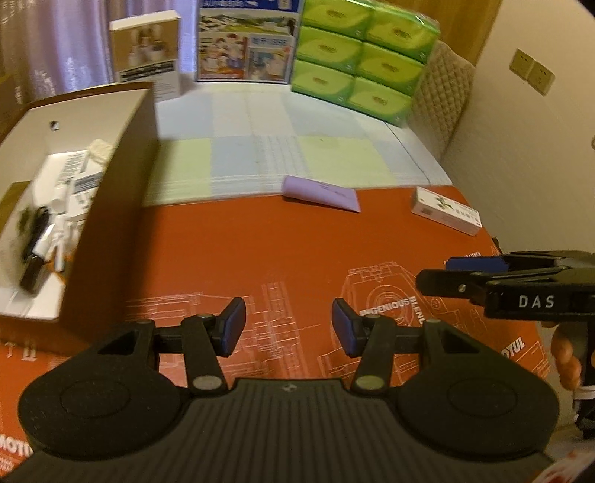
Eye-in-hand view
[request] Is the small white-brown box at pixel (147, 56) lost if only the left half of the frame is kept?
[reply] no
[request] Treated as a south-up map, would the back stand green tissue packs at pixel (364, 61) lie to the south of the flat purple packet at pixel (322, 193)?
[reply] yes
